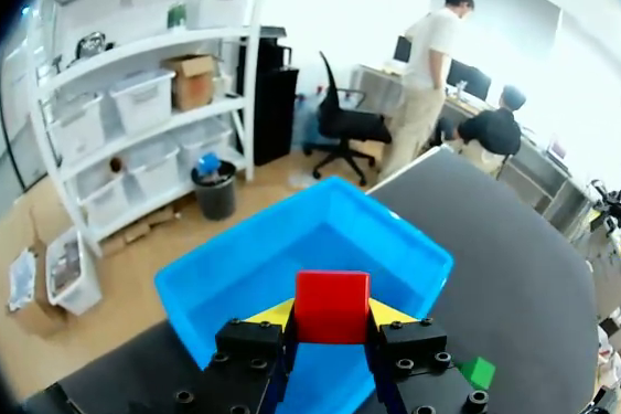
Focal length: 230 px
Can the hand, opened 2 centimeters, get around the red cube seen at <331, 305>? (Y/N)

N

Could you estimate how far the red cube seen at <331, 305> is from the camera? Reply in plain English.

Measured from the camera, the red cube seen at <331, 305> is 9.9 centimeters away.

